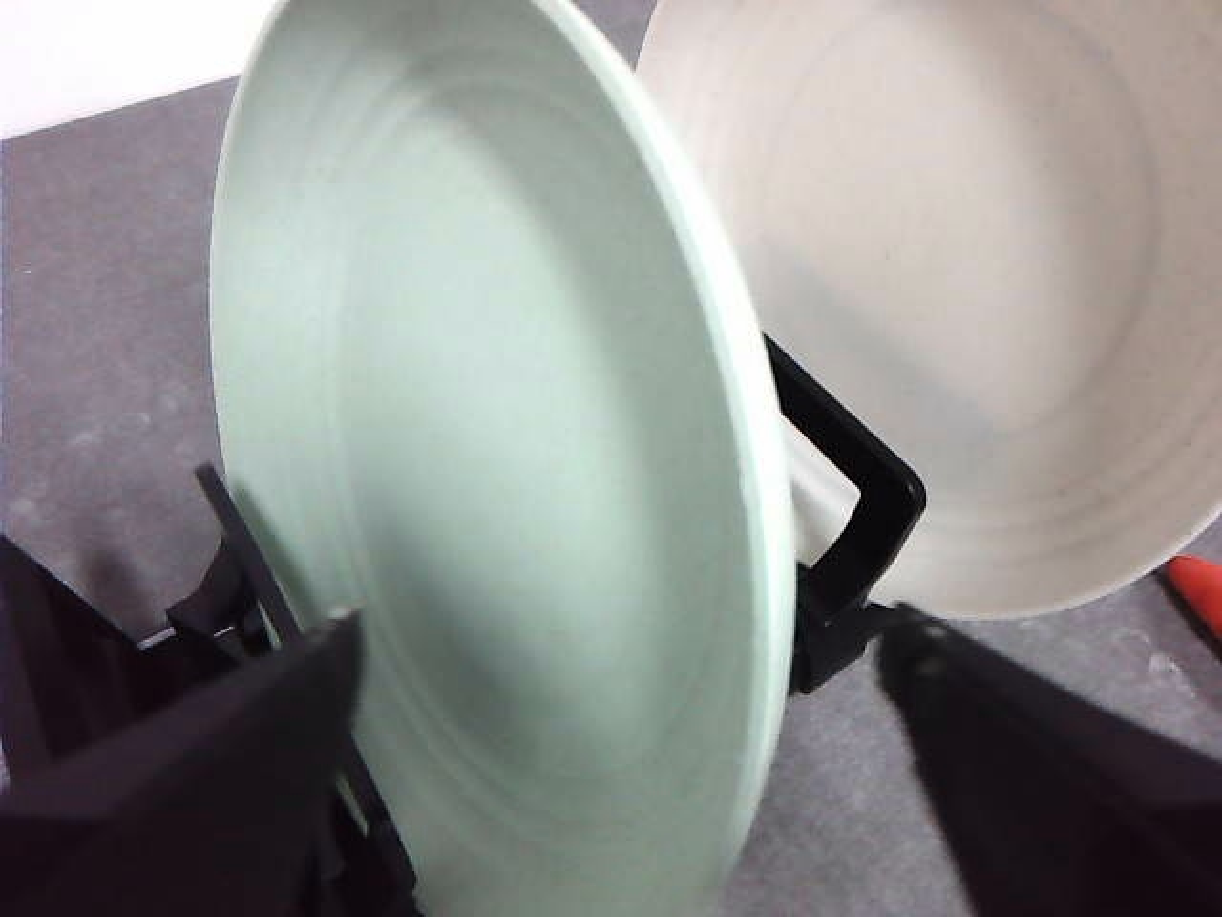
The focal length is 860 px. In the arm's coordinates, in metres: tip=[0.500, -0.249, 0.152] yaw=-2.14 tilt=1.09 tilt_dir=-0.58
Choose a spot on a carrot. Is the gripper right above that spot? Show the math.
Carrot: pixel (1194, 577)
Where the gripper would land: (621, 737)
Offset right in the image ~ 0.191 m
Offset up in the image ~ 0.096 m
Image right, in the arm's axes = (cos(yaw), sin(yaw)) = (cos(-2.14), sin(-2.14)) = (-0.539, -0.842)
Image up, in the arm's axes = (-sin(yaw), cos(yaw)) = (0.842, -0.539)
Move = offset right * image right + offset up * image up = 0.191 * (-0.539, -0.842) + 0.096 * (0.842, -0.539) = (-0.022, -0.213) m
Target = tip + move = (0.500, -0.249) + (-0.022, -0.213) = (0.478, -0.462) m
Length of the move = sqrt((-0.022)**2 + (-0.213)**2) = 0.214 m
Lined up (within 0.02 m)? 0.214 >= 0.02, so no
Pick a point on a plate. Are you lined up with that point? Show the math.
Plate: pixel (965, 191)
Where the gripper would land: (621, 737)
Offset right in the image ~ 0.087 m
Offset up in the image ~ 0.131 m
Image right, in the arm's axes = (cos(yaw), sin(yaw)) = (cos(-2.14), sin(-2.14)) = (-0.539, -0.842)
Image up, in the arm's axes = (-sin(yaw), cos(yaw)) = (0.842, -0.539)
Move = offset right * image right + offset up * image up = 0.087 * (-0.539, -0.842) + 0.131 * (0.842, -0.539) = (0.063, -0.144) m
Target = tip + move = (0.500, -0.249) + (0.063, -0.144) = (0.563, -0.393) m
Length of the move = sqrt(0.063**2 + (-0.144)**2) = 0.157 m
Lined up (within 0.02 m)? 0.157 >= 0.02, so no
